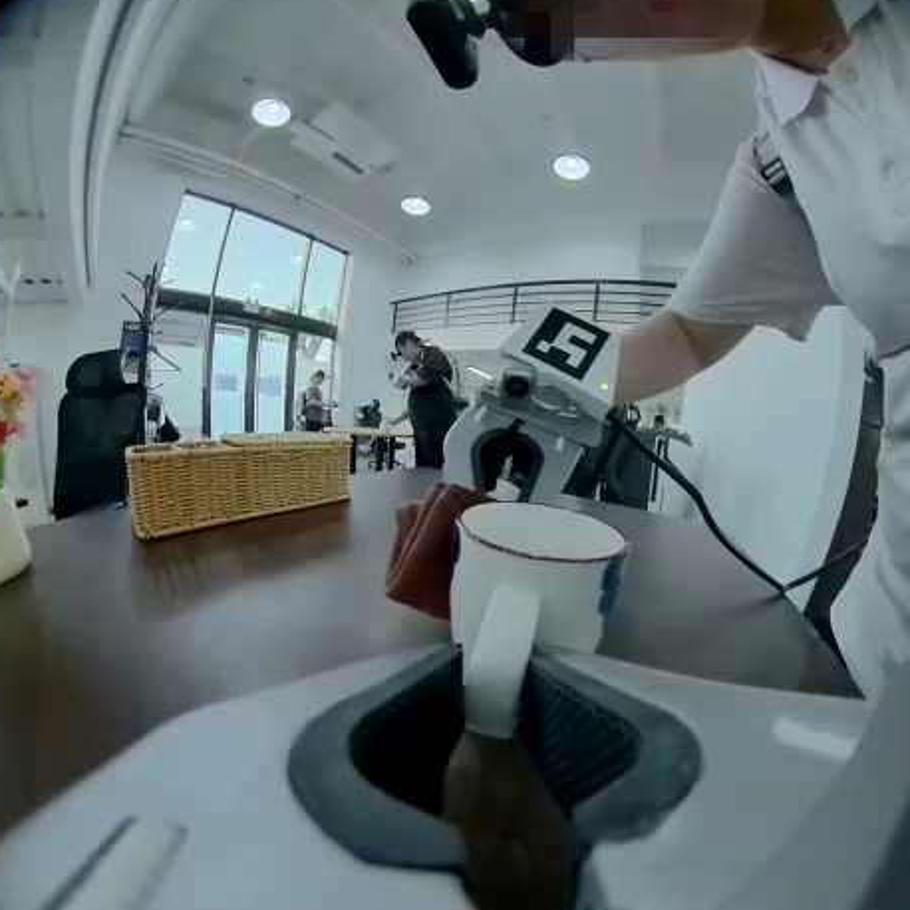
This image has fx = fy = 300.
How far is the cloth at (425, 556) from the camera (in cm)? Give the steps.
True size ≈ 6.4 cm
Endpoints: (409, 606), (450, 485)
Apparent size = sqrt((450 - 409)^2 + (606 - 485)^2) = 128 px
Distance = focal length * true size / apparent size = 300 * 6.4 / 128 = 15.0 cm
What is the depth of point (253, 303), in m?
3.693
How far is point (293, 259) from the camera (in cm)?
391.5
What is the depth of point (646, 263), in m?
3.534
